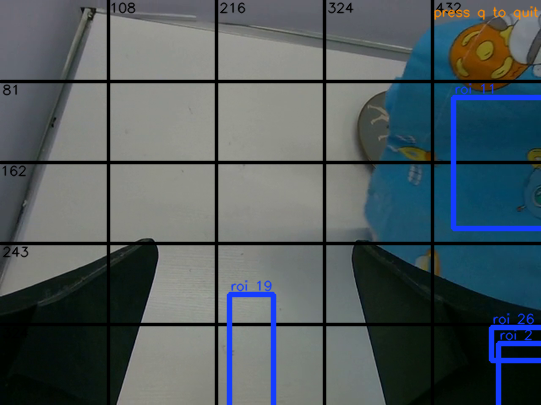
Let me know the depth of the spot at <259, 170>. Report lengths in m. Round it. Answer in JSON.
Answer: {"answer_m": 0.53}
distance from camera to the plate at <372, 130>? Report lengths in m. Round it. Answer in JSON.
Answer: {"answer_m": 0.58}
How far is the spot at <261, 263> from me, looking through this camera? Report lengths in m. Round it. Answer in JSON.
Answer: {"answer_m": 0.47}
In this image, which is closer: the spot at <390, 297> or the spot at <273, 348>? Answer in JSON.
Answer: {"answer": "spot at <390, 297>"}
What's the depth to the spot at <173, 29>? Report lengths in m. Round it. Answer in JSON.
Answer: {"answer_m": 0.61}
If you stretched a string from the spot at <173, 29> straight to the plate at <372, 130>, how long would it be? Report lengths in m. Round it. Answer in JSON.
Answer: {"answer_m": 0.41}
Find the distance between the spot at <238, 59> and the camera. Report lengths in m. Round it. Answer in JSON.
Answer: {"answer_m": 0.61}
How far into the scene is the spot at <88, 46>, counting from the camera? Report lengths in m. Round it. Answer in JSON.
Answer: {"answer_m": 0.57}
